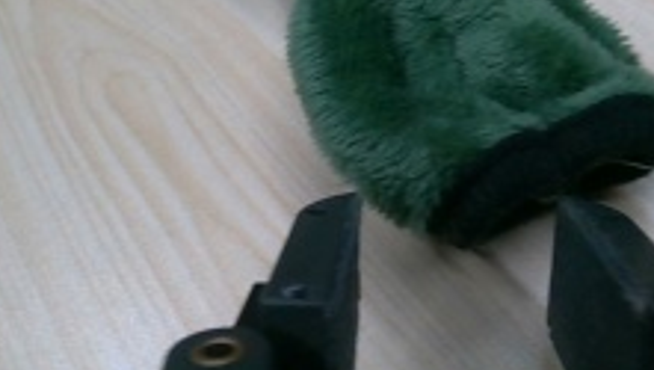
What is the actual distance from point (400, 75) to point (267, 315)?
0.218ft

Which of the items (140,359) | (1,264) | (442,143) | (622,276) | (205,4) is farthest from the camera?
(205,4)

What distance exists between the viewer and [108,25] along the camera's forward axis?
0.626 feet

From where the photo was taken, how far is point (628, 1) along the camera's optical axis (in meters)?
0.146

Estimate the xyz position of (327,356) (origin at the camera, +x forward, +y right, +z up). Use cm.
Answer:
(7.0, 0.0, -1.9)

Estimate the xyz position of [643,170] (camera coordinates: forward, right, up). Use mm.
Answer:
(120, 62, 3)

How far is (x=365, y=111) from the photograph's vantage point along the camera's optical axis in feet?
0.395

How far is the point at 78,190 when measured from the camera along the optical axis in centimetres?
16.2

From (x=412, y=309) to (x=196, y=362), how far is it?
6.4 cm

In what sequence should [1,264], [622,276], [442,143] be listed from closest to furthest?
1. [622,276]
2. [442,143]
3. [1,264]

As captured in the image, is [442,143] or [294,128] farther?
[294,128]

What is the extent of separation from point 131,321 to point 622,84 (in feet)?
0.356

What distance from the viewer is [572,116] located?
111mm

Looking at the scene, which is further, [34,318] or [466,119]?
[34,318]

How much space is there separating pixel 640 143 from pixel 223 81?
0.101 meters

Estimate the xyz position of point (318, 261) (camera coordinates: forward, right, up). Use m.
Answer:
(0.078, -0.001, -0.009)

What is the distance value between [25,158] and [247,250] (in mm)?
71

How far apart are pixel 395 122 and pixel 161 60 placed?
84mm

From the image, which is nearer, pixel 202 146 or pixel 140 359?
pixel 140 359

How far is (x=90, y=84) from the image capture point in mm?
180

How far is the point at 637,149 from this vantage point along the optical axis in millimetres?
113

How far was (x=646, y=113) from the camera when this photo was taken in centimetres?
11.0

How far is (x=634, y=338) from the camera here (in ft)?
0.212
